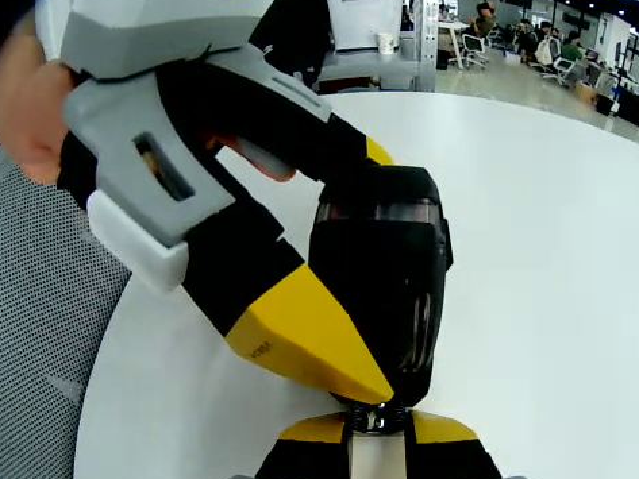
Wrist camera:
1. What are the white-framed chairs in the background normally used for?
Sitting on
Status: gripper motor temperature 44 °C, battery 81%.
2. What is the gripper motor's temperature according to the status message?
The gripper motor's temperature is 44 °C.
3. What is the distance between the camera and the spot at (430, 375) in centimeters? Digits only.
8.6
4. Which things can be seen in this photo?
There is a black object held by yellow-tipped gripper fingers, a white round table, a hand, and an office with people, desks and chairs behind.
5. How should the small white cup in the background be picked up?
Grip it gently around the sides and keep it upright in case there is something in it.
6. Distance of the point seen at (382, 414) from the lens in centimeters? Digits only.
9.6
